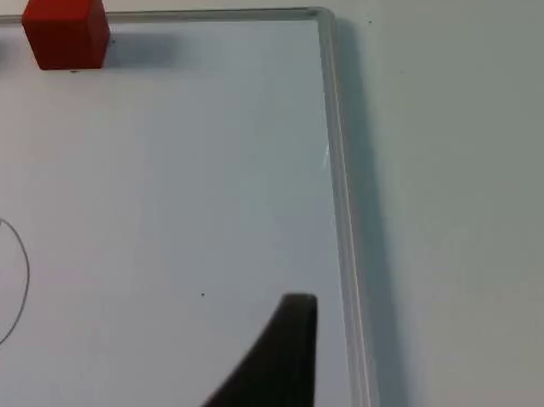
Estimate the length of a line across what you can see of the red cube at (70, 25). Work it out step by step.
Physical size ≈ 6.4 cm
Edge pixels: (24, 27), (107, 25)
Size in pixels = √((107 - 24)² + (27 - 25)²) = 83 px
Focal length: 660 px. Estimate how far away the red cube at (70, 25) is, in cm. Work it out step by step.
Distance = focal length · physical size / size in pixels = 660 · 6.4 / 83 = 50.9 cm
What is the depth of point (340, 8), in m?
0.623
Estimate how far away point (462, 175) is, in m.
0.489
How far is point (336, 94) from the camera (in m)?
0.537
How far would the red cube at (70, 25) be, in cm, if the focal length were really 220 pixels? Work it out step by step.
Distance = focal length · physical size / size in pixels = 220 · 6.4 / 83 = 17.0 cm
